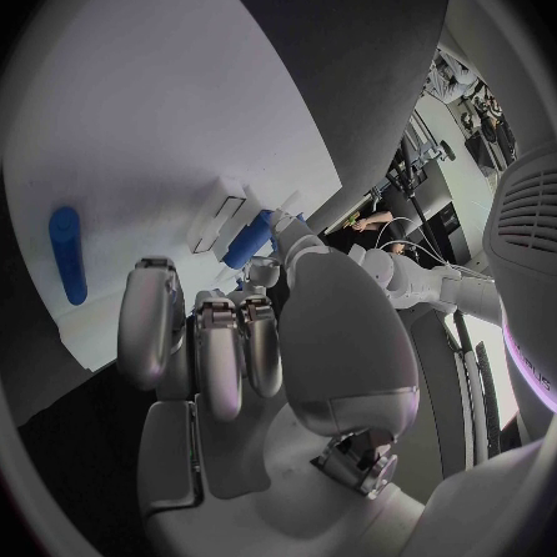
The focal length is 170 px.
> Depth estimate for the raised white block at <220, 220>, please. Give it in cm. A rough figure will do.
I'd say 11 cm.
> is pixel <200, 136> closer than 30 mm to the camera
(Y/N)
N
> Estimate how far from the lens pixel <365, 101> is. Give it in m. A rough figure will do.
It's roughly 0.11 m from the lens.
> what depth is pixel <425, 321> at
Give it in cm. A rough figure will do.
The depth is 174 cm.
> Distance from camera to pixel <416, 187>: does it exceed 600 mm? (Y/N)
Y
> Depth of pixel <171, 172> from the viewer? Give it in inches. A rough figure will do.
Maybe 3 in.
